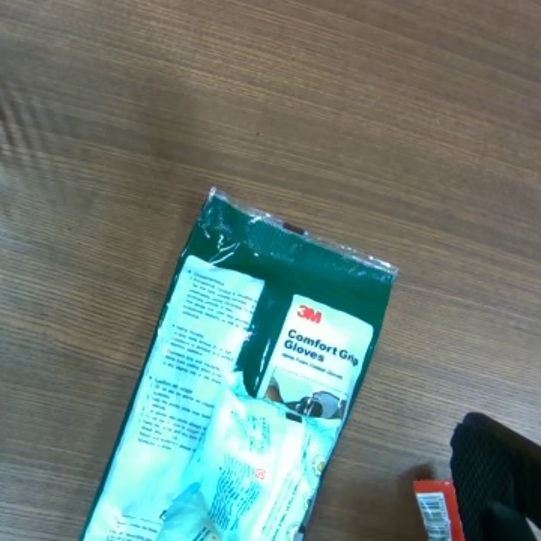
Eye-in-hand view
(1) Give the depth of the pack seen at (274, 374) relative to the camera. I need it in cm. Format: JSON
Solution: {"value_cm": 29.8}
(2) Before grasping the pack seen at (274, 374), should you move the gripper right? Format: JSON
Solution: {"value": true}
